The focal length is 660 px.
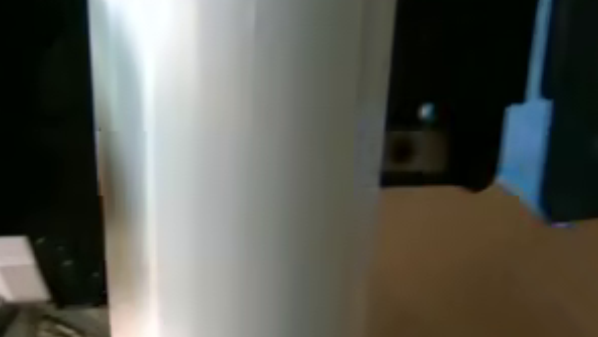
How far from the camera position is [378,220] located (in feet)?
1.98

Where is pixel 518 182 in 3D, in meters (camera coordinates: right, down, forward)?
(0.158, 0.012, 0.507)

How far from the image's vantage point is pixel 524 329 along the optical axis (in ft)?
1.43

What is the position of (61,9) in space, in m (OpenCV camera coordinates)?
(-0.039, -0.026, 0.108)

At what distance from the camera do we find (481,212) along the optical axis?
52.7 cm

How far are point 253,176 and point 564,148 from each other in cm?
9.0

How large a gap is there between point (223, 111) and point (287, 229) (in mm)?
11

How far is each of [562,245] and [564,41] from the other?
36.7cm

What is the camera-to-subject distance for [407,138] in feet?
0.46

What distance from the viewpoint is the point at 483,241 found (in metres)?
0.51

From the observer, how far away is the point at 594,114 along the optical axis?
0.394ft

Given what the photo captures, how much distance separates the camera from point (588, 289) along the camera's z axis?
42.6cm

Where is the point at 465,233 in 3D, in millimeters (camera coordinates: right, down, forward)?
(127, 51, 525)

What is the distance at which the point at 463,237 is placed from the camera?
1.717 feet

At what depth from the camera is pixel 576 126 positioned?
124 millimetres
